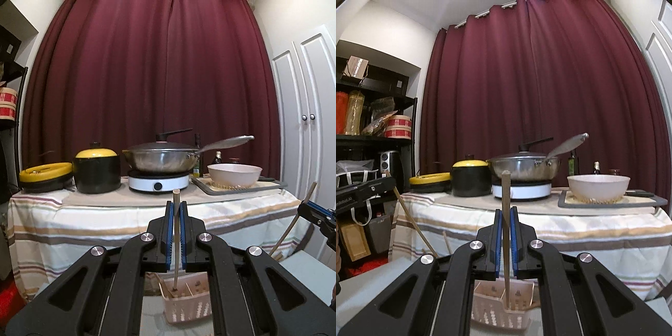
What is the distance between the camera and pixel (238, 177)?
About 535mm.

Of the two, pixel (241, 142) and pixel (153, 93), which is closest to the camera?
Pixel (241, 142).

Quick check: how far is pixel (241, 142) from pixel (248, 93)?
About 735mm.

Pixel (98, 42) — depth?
About 774mm.

